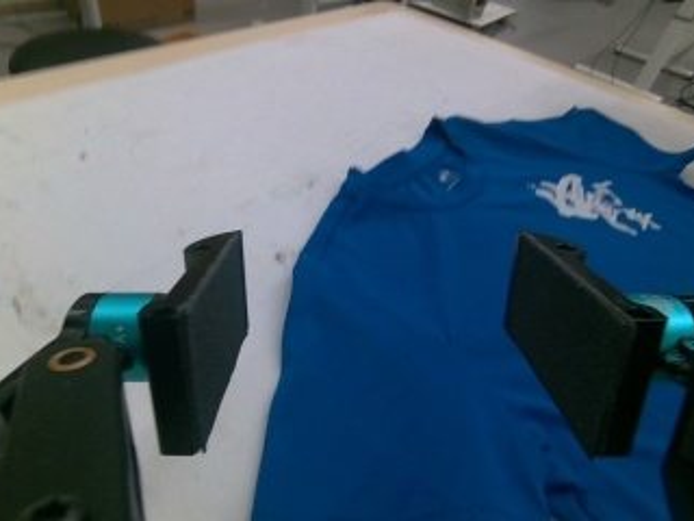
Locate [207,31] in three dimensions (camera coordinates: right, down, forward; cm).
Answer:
(-67.9, -111.1, 226.0)

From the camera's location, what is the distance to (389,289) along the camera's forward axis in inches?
10.05

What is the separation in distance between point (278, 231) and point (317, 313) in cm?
7.1

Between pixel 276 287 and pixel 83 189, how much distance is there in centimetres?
13.9

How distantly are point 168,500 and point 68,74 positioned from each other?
363 mm

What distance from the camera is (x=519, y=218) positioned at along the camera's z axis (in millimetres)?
330

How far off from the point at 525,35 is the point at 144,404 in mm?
3296

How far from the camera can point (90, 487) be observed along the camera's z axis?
48 mm

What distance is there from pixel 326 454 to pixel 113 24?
7.860 feet

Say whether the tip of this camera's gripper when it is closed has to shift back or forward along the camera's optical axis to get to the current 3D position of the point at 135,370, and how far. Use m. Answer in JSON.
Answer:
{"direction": "back", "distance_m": 0.035}

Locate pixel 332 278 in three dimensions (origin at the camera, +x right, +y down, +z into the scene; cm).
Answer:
(-0.8, 1.0, 25.2)

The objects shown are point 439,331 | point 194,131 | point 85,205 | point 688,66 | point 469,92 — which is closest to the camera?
point 439,331

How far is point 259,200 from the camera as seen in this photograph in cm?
30.1

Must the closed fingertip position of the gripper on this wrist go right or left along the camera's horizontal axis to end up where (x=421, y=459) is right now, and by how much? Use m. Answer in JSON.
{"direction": "right", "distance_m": 0.023}

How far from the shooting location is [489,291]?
0.884 ft

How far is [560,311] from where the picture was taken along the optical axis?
0.301 ft

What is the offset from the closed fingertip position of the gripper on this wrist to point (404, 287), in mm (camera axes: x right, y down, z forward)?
(24, 7, 145)

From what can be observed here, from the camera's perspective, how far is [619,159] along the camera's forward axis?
1.378ft

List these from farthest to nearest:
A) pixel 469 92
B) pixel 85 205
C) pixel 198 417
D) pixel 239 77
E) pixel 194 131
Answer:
pixel 469 92
pixel 239 77
pixel 194 131
pixel 85 205
pixel 198 417

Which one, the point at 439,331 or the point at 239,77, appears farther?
the point at 239,77

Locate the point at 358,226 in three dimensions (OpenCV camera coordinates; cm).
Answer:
(0.7, -2.1, 29.4)

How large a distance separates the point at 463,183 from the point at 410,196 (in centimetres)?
5.1

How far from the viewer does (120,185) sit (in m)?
0.29

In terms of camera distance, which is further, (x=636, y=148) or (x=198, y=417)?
(x=636, y=148)

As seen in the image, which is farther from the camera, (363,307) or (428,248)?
(428,248)

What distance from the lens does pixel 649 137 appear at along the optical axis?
18.83 inches

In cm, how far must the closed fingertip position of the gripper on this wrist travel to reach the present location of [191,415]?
5.2
